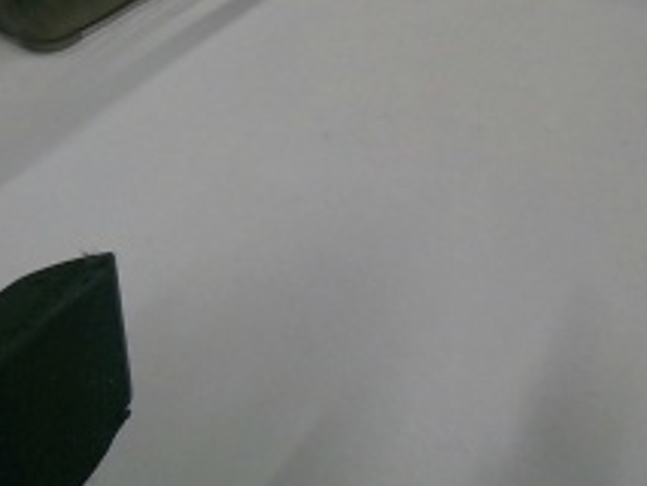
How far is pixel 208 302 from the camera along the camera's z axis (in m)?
0.159

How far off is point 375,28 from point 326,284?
114mm

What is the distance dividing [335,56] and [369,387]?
0.122m

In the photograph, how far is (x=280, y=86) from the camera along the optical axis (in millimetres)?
211

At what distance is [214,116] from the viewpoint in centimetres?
20.0

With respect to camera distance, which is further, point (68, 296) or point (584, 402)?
point (584, 402)

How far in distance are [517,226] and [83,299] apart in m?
0.126

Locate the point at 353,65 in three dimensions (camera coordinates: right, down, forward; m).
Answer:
(0.011, -0.059, 0.220)

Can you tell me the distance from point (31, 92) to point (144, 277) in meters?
0.080

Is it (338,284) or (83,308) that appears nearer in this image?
(83,308)

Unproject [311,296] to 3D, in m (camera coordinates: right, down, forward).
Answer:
(-0.003, 0.013, 0.161)

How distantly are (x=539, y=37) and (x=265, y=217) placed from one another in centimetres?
13.2

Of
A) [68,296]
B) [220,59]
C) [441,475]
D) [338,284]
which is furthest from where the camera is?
[220,59]

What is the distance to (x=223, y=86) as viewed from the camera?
0.689 ft

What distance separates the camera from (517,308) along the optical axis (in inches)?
6.30

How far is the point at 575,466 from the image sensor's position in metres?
0.135

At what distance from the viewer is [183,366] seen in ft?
0.486

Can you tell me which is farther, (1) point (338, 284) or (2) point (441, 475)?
(1) point (338, 284)

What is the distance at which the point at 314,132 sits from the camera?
19.8 cm

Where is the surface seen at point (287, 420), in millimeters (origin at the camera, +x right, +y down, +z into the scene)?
(-7, 37, 140)

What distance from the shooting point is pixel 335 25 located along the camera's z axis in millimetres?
234

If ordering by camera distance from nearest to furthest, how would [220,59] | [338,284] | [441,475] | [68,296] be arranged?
[68,296] → [441,475] → [338,284] → [220,59]

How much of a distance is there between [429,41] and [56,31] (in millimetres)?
122
